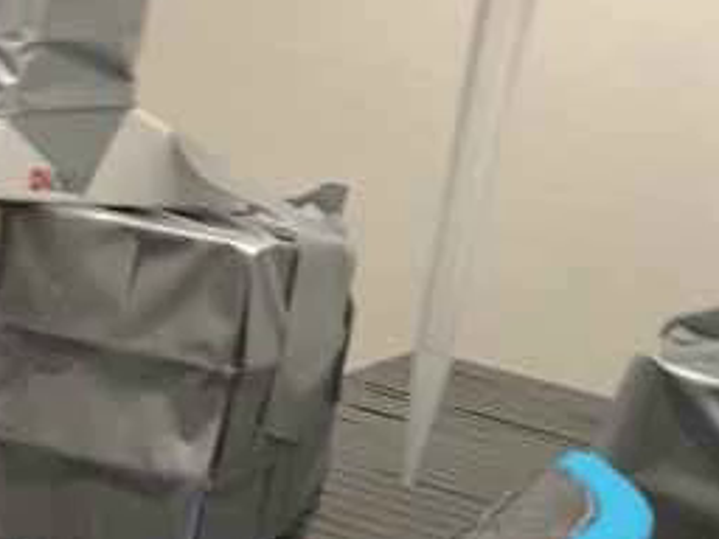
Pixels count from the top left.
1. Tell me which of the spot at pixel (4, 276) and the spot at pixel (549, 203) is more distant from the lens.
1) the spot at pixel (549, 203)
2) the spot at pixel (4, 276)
1
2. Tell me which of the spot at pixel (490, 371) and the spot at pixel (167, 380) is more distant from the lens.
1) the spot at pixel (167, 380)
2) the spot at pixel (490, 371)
2
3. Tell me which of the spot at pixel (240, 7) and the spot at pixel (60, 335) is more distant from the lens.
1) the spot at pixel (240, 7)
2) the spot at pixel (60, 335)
1
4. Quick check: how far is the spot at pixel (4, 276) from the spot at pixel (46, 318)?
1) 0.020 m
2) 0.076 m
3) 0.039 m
1
